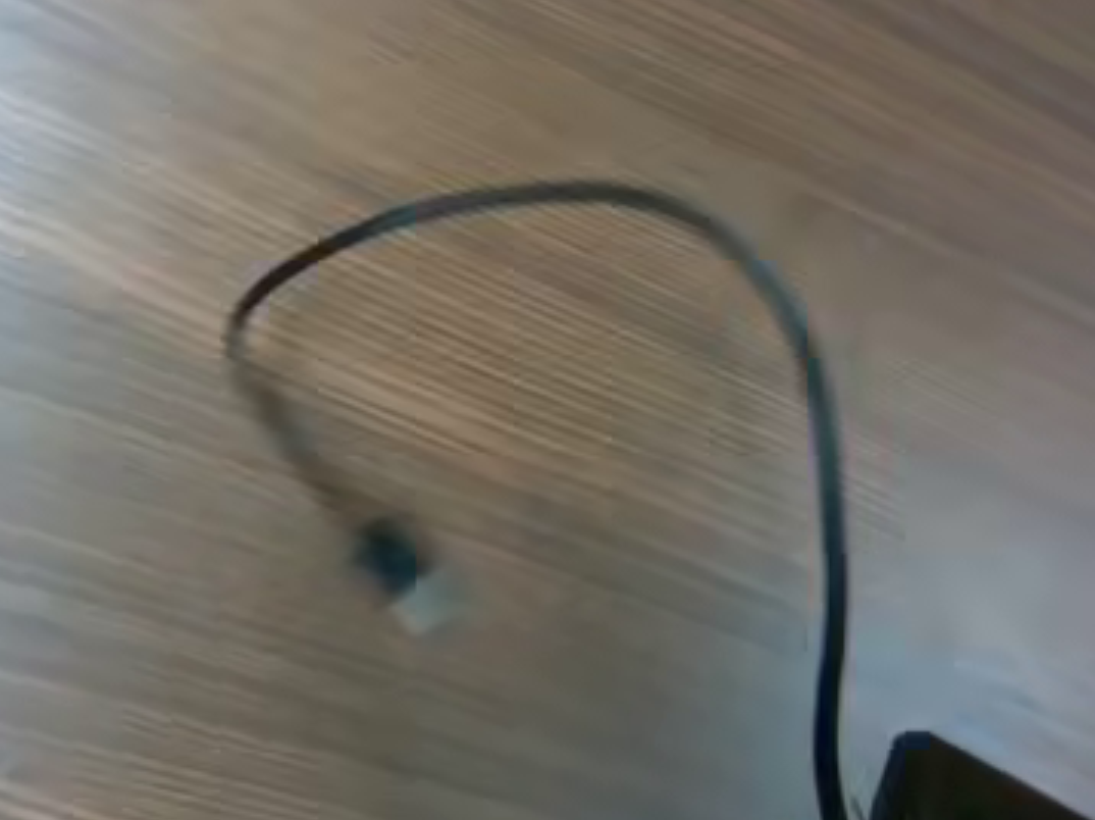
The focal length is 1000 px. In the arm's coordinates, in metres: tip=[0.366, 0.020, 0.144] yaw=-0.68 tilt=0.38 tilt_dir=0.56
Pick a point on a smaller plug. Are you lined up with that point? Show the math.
Smaller plug: pixel (393, 552)
Spot straight below the gripper: (332, 497)
Offset right in the image ≈ 0.016 m
Offset up in the image ≈ -0.015 m
Image right, in the arm's axes = (cos(yaw), sin(yaw)) = (cos(-0.68), sin(-0.68)) = (0.778, -0.629)
Image up, in the arm's axes = (-sin(yaw), cos(yaw)) = (0.629, 0.778)
Move = offset right * image right + offset up * image up = 0.016 * (0.778, -0.629) + (-0.015) * (0.629, 0.778) = (0.003, -0.022) m
New position = tip + move = (0.366, 0.020) + (0.003, -0.022) = (0.369, -0.002) m
Distance to move = sqrt(0.003^2 + (-0.022)^2) = 0.022 m
Lined up (within 0.02 m)? 0.022 >= 0.02, so no
